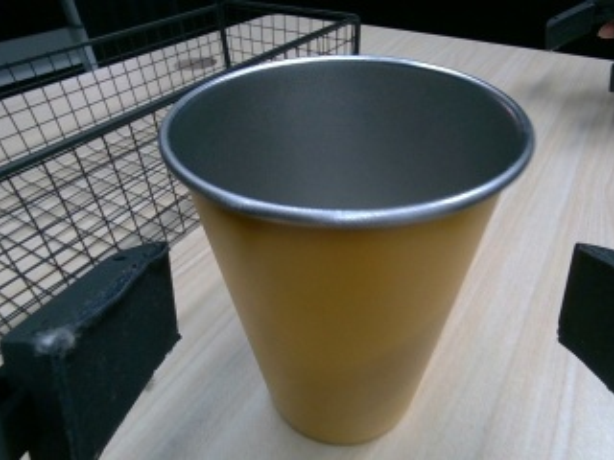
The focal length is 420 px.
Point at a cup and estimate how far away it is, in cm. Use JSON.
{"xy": [346, 158], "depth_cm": 14.5}
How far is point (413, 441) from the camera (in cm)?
15.0
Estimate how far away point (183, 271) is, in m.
0.219
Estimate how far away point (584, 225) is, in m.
0.243
